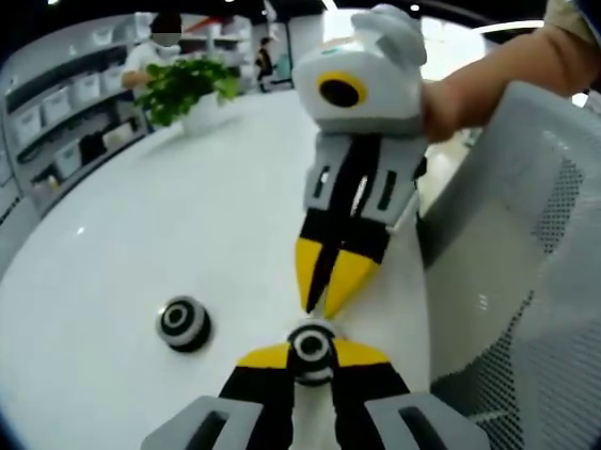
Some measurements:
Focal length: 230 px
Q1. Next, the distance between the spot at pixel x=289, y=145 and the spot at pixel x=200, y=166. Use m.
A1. 0.18 metres.

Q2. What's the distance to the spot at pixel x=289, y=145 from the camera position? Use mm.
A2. 437 millimetres.

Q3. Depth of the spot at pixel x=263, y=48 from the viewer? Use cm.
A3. 307 centimetres.

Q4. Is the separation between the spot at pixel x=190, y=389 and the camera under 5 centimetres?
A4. No.

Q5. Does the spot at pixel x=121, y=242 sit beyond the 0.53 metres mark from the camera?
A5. No.

